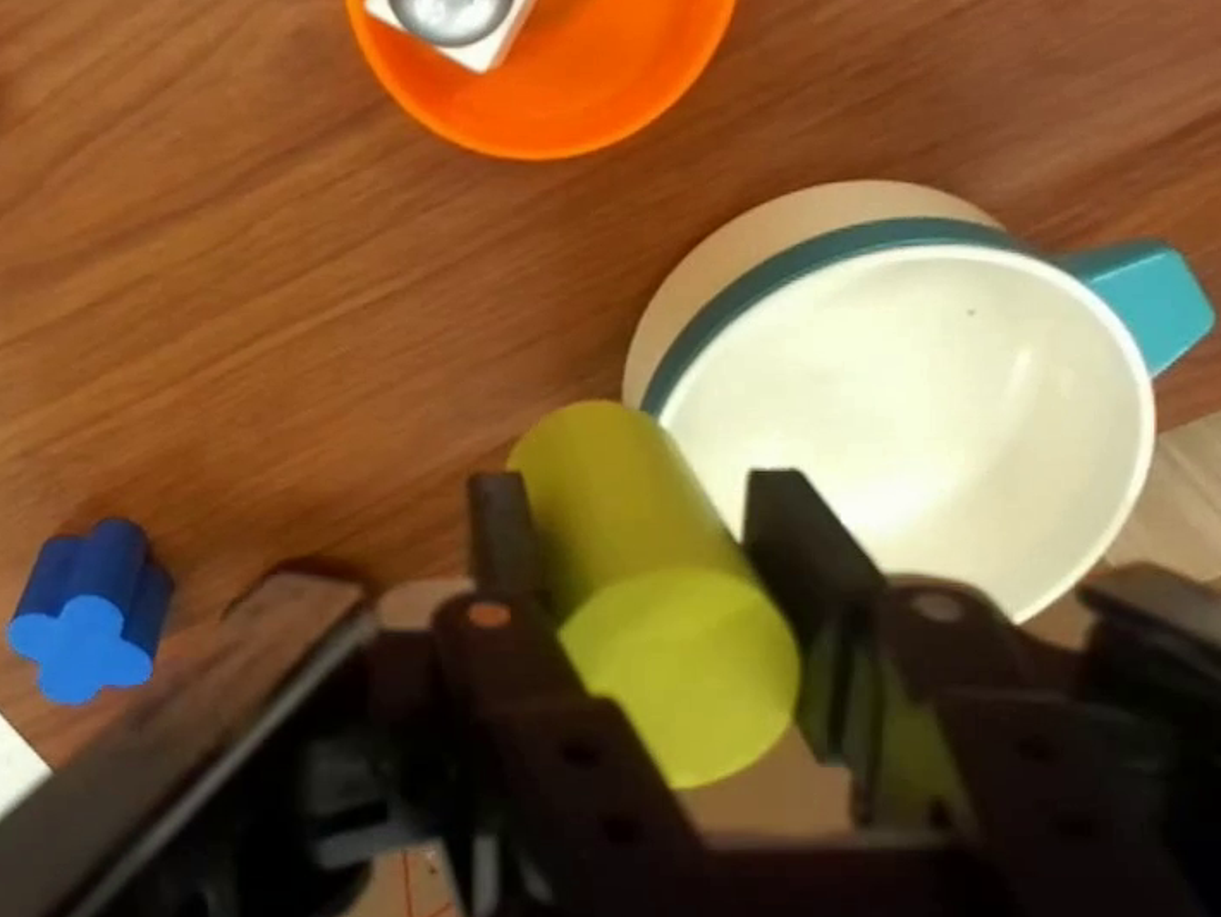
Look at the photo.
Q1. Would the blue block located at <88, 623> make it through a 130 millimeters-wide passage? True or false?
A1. true

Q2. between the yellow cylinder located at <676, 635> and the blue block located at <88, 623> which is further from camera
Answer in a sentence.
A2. Checking the yellow cylinder located at <676, 635> against the blue block located at <88, 623>, the farther from the camera turns out to be the blue block.

